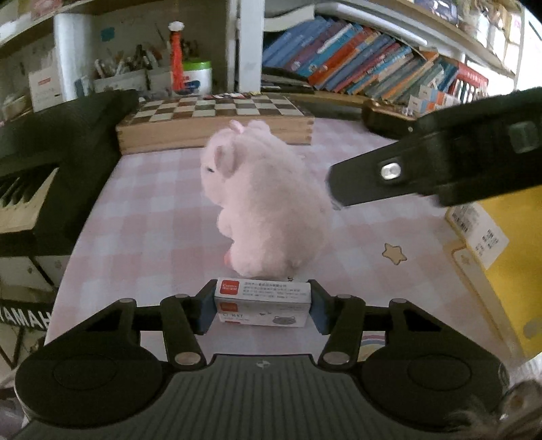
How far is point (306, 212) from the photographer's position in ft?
0.525

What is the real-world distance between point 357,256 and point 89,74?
0.716 m

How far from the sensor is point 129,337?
0.066m

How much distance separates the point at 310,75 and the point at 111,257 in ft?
1.767

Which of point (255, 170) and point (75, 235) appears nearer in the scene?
point (255, 170)

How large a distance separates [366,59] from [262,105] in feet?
1.155

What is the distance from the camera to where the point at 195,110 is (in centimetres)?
33.8

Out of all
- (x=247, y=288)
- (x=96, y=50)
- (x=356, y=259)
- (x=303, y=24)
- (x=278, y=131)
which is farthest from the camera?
(x=96, y=50)

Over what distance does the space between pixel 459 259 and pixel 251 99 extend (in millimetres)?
383

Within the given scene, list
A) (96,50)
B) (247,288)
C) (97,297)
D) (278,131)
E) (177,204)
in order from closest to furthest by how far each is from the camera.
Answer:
1. (247,288)
2. (97,297)
3. (177,204)
4. (278,131)
5. (96,50)

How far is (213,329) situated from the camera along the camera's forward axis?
153 mm

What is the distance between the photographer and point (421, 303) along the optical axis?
170mm

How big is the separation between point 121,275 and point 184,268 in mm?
54

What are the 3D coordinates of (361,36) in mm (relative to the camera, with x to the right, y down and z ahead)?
(236, -447, 441)

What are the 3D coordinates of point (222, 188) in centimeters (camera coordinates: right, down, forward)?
(-2.5, -2.3, 15.6)

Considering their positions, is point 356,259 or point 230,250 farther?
point 356,259

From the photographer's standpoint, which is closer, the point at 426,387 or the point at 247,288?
the point at 426,387

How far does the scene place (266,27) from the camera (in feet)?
1.244

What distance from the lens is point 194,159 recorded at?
31.6cm

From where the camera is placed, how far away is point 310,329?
0.156 meters

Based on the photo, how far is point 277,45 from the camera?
0.448 metres

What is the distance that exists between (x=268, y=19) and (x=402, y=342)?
1.736 feet

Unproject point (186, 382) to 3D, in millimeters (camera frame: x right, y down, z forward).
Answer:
(-18, 38, 50)
